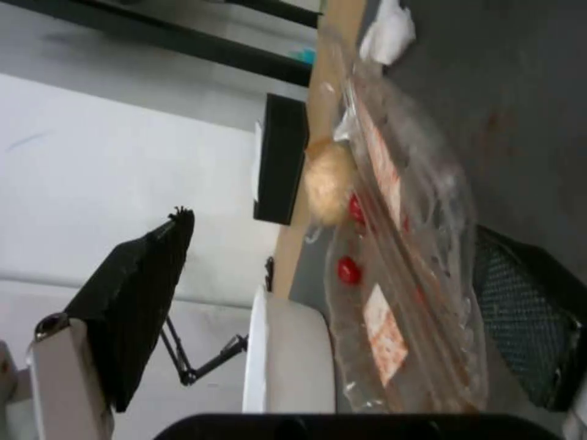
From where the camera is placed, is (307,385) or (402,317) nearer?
(402,317)

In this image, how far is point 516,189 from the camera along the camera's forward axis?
155mm

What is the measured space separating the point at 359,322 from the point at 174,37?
2.477 feet

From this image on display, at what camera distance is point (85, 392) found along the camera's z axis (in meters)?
0.061

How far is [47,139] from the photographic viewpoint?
0.760 meters

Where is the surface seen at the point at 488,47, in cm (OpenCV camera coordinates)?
(12.0, -7.9, 18.2)

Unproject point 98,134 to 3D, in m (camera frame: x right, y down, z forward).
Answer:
(-0.511, -0.165, 0.770)

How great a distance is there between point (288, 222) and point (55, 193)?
2.215 ft

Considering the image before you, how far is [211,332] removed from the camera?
1.156 meters

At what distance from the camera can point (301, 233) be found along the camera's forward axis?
63.9 centimetres

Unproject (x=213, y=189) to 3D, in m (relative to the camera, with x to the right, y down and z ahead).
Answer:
(-0.245, -0.067, 0.901)

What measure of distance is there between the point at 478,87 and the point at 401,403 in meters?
0.178

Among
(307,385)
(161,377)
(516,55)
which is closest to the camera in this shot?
(516,55)

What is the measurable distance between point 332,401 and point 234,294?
2.838 feet

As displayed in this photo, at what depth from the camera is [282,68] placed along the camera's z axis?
2.759 feet

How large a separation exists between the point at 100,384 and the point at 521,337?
11.2 cm

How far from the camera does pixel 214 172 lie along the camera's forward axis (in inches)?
34.27

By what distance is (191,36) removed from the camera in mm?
781

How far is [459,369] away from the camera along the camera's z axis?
0.179 m

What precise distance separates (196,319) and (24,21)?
849mm

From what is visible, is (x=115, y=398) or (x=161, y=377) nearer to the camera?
(x=115, y=398)

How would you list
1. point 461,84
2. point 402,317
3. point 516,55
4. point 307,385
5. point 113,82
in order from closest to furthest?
point 516,55 → point 461,84 → point 402,317 → point 307,385 → point 113,82
